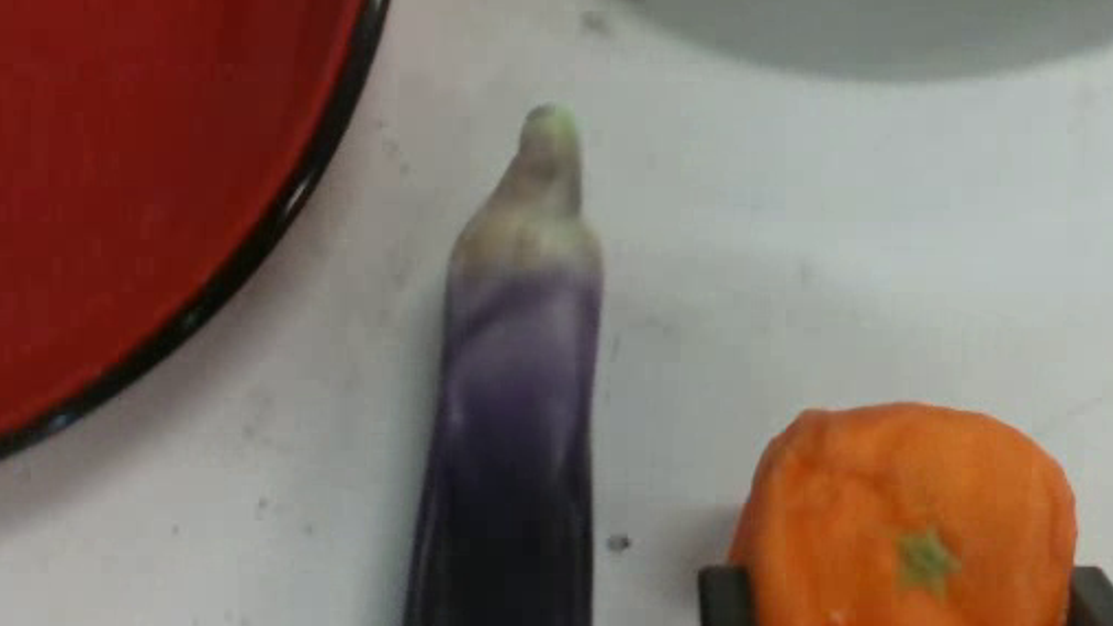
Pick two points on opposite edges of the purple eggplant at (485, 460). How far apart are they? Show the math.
Physical size ≈ 3.0 cm
Endpoints: (427, 456), (592, 468)
Size in pixels = sqrt((592 - 427)^2 + (468 - 456)^2) = 165 px
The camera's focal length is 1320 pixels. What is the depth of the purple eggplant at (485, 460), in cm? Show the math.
Distance from the camera = focal length * physical size / size in pixels = 1320 * 3.0 / 165 = 24.0 cm
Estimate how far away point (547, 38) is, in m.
0.280
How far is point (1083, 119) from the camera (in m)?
0.271
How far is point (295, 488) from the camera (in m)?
0.271
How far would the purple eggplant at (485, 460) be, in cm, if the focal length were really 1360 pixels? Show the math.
Distance from the camera = focal length * physical size / size in pixels = 1360 * 3.0 / 165 = 24.7 cm
